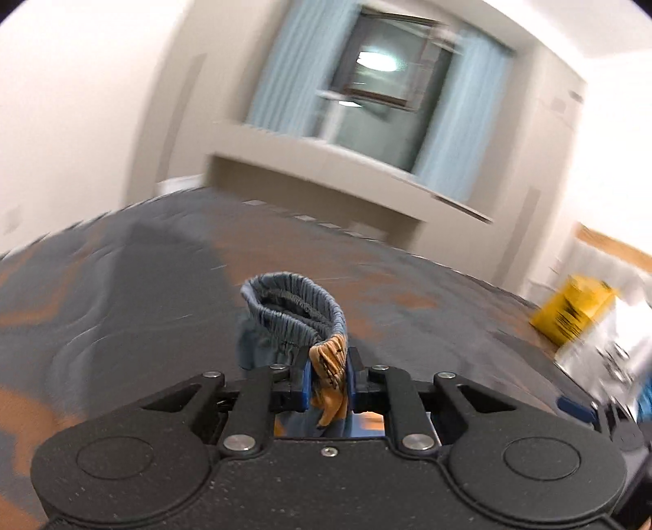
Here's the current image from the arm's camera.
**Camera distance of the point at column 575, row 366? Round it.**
That's 0.63m.

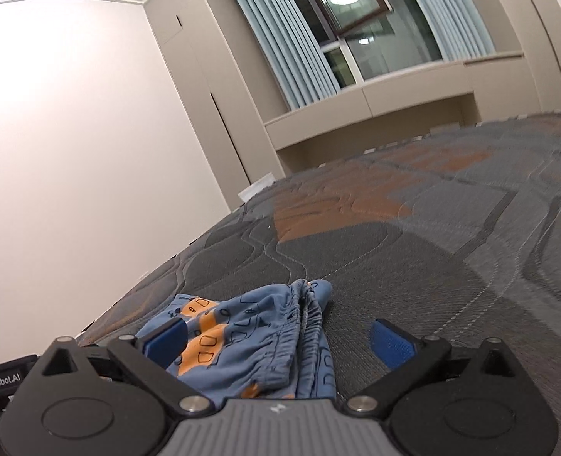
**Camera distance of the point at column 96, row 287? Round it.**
That's 1.19m.

